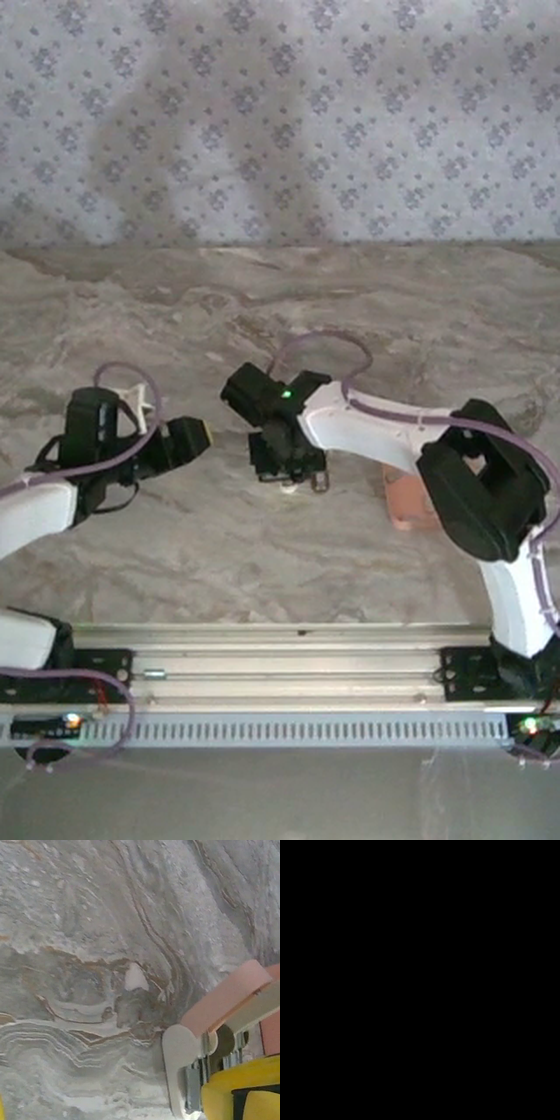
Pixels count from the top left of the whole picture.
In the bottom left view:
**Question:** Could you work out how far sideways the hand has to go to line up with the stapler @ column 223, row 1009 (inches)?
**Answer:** The lateral offset of the stapler @ column 223, row 1009 from the gripper fingertips is 2 inches right.

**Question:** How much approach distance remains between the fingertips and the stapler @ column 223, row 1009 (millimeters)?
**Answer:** Ignoring sideways offset, the stapler @ column 223, row 1009 is ahead of the fingertips along the approach axis by 97 millimeters.

